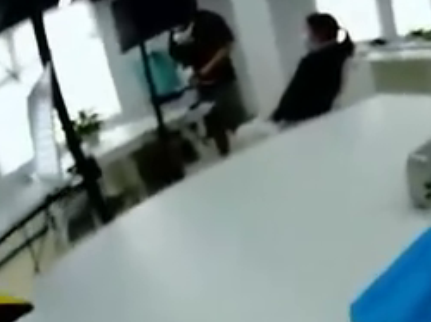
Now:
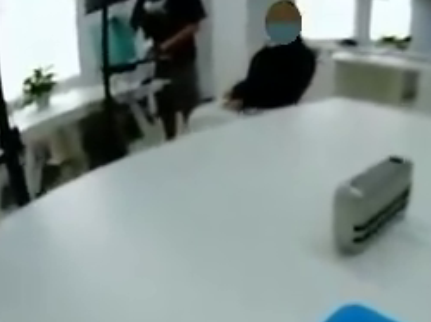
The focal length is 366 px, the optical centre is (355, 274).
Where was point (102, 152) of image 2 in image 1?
[159, 178]
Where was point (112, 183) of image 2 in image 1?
[200, 188]
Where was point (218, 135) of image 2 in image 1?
[279, 139]
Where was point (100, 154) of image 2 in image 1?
[158, 180]
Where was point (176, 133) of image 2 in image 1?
[230, 149]
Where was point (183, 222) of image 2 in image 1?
[279, 206]
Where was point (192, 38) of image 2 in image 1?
[228, 60]
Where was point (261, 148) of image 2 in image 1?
[328, 144]
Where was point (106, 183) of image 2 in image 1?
[193, 189]
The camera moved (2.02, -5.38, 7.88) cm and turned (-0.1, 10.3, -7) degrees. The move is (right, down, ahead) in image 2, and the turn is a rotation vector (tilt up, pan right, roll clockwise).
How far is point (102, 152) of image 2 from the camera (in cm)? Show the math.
In image 1: (159, 178)
Lens distortion: too large to triangulate
Depth: about 193.6 cm
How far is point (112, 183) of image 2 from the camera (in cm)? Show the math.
In image 1: (200, 188)
Lens distortion: too large to triangulate
Depth: about 48.8 cm
